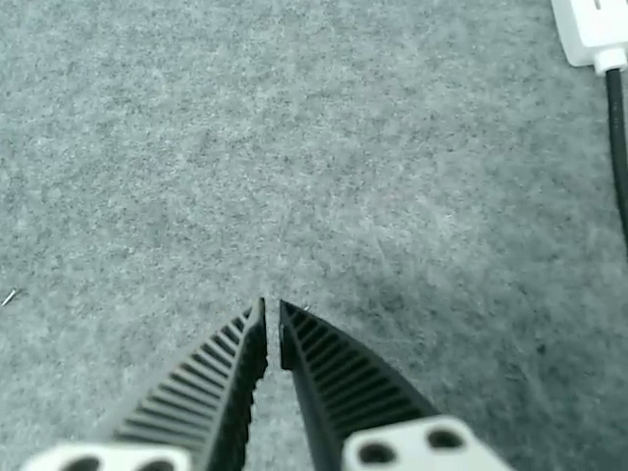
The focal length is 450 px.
Question: Okay, the socket at 593,29 versus the spot at 165,410: which one's closer to the camera? Tell me briefly.
Answer: It's the spot at 165,410.

Question: Estimate the distance between the camera and the spot at 301,179. Report lengths in millimeters. A rough figure will do. Tell me briefly.
Answer: Depth: 162 mm.

Question: Can you tell how far the spot at 62,22 is from the camera, in millimeters? A rough figure will do. Tell me briefly.
Answer: 193 mm.

Question: camera to the spot at 574,225 distance pls
Report lengths in millimeters. A rough figure will do. Tell me briefly.
Answer: 150 mm.

Question: Can you tell how far the spot at 571,414 is from the camera, in millimeters? A rough figure will do. Tell me briefly.
Answer: Approximately 141 mm.

Question: What's the depth of the spot at 189,152 in this frame, in millimeters? A rough figure will do. Tell me briefly.
Answer: Close to 171 mm.

Question: Estimate the camera's range to the spot at 501,123. Report lengths in millimeters. A rough figure will do. Tell me briefly.
Answer: Maybe 158 mm.

